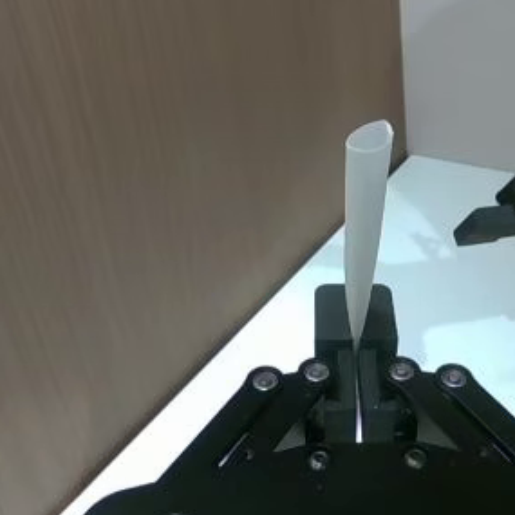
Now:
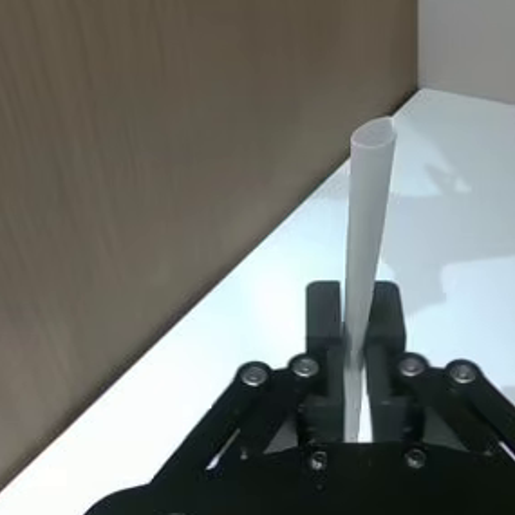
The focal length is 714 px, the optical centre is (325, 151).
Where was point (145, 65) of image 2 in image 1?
[148, 161]
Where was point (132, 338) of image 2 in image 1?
[141, 405]
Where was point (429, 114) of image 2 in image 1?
[416, 181]
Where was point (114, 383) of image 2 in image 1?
[125, 447]
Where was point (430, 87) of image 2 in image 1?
[419, 154]
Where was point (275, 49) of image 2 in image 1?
[267, 134]
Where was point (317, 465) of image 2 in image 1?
on the gripper
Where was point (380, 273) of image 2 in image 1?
hidden
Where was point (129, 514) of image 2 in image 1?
on the gripper
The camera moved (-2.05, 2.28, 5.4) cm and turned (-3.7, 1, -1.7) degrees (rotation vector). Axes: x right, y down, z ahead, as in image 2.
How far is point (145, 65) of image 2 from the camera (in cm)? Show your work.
In image 1: (148, 161)
Lens distortion: small
Corrected for the turn = (148, 161) rotated by (3.7, -1, 1.7) degrees = (135, 109)
Disparity in y = 109 - 65 = 44 px
Pixels from centre = 109 - 151 = -42 px
Depth = (focal length * move down - pixels from centre * move ahead) / disparity = (714 * 2.28 - (-42) * 5.4) / 44 = (1627.92 - (-226.8)) / 44 = 1854.72 / 44 = 42.2 cm
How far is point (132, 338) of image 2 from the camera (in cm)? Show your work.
In image 1: (141, 405)
Lens distortion: small
Corrected for the turn = (141, 405) rotated by (3.7, -1, 1.7) degrees = (125, 350)
Disparity in y = 350 - 338 = 12 px
Pixels from centre = 350 - 151 = 199 px
Depth = (focal length * move down - pixels from centre * move ahead) / disparity = (714 * 2.28 - 199 * 5.4) / 12 = (1627.92 - 1074.6) / 12 = 553.32 / 12 = 46.1 cm
